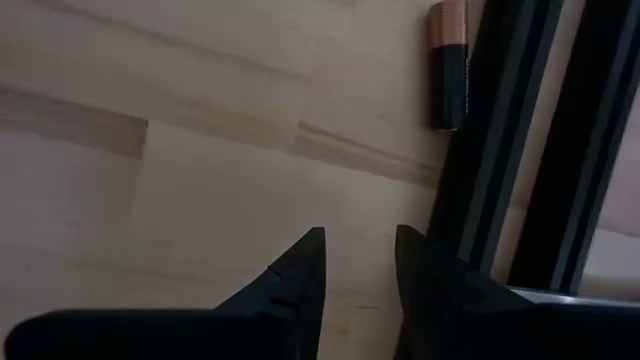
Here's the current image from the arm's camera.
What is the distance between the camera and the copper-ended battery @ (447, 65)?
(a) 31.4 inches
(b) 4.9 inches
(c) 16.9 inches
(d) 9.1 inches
b
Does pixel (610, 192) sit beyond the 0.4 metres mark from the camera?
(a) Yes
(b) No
b
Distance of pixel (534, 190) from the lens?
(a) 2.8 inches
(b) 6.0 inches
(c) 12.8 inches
b
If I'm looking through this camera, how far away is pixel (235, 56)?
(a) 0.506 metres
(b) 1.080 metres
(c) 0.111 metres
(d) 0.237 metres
c
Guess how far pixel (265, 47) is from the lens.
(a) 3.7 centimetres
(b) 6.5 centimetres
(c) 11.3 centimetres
c
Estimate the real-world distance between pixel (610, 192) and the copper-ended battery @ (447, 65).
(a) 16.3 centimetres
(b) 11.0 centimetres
b
